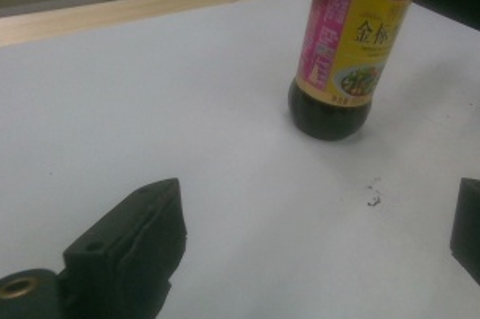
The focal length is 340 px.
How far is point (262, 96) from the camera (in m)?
0.30
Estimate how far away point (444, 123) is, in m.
0.32
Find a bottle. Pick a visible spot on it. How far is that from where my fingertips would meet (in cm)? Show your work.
Where the fingertips would meet: pixel (314, 198), depth: about 11.4 cm
Bottle: pixel (358, 14), depth: about 19.9 cm
Forward = object depth - fingertip depth = 19.9 - 11.4 = 8.5 cm
Right of the fingertips: about 3.3 cm
Down from the fingertips: about -10.2 cm
Distance = sqrt(forward^2 + right^2 + down^2) = sqrt(8.5^2 + 3.3^2 + (-10.2)^2) = 13.7 cm
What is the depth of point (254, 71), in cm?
32.6
